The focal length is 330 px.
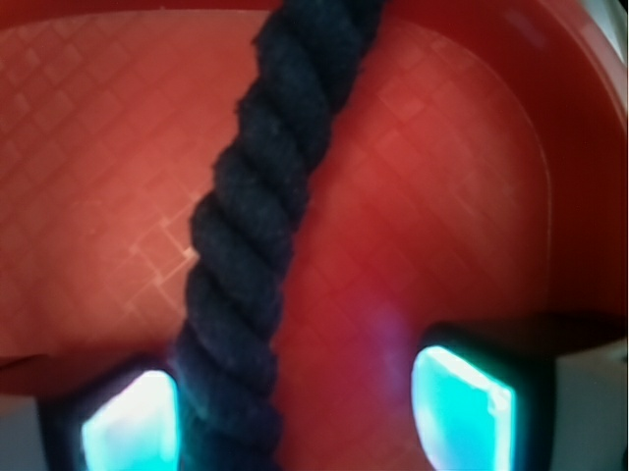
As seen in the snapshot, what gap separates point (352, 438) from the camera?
67mm

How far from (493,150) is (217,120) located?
2.37 inches

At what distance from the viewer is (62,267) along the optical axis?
68 millimetres

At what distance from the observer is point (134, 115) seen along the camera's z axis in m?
0.069

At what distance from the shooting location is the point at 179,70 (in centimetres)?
6.9

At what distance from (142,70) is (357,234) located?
0.195 ft

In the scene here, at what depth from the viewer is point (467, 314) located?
0.222 ft

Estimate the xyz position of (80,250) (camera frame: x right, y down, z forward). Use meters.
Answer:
(-0.047, 0.002, 0.068)

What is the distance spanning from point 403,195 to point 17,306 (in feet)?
0.290

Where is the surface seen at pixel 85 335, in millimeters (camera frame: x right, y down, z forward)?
(-45, 20, 66)

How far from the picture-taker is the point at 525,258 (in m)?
0.068

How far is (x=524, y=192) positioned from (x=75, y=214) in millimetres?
98

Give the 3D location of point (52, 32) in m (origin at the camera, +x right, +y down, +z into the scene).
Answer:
(-0.059, -0.049, 0.069)

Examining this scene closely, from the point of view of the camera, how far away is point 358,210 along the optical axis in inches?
2.68

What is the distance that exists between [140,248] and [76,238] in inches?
0.58

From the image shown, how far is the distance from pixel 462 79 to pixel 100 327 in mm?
95

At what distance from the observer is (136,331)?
66 millimetres

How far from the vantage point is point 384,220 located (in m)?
0.068
